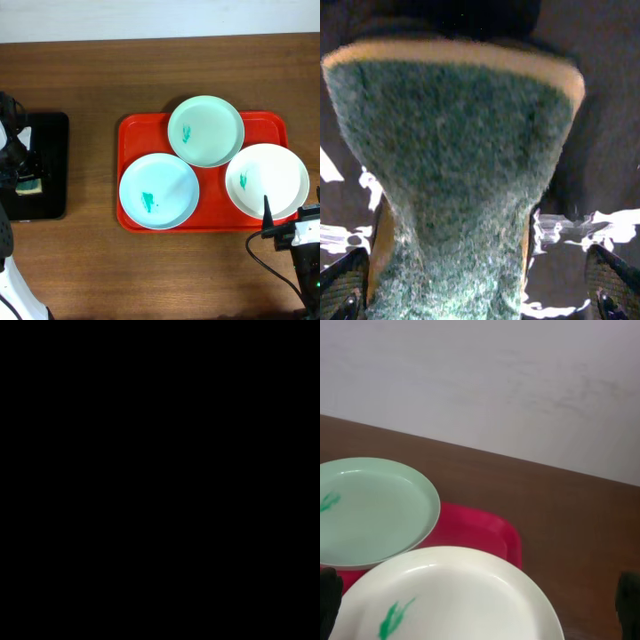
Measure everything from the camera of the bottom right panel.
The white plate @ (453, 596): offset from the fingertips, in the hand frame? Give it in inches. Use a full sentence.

In gripper coordinates, the offset from the fingertips to the white plate @ (453, 596) is 0.9 inches left, 5.8 inches down and 5.3 inches forward.

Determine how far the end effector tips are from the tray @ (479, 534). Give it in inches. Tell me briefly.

Straight-line range from the fingertips to the tray @ (479, 534): 11.4 inches.

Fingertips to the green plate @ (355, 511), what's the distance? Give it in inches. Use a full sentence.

The green plate @ (355, 511) sits 12.1 inches from the gripper's fingertips.

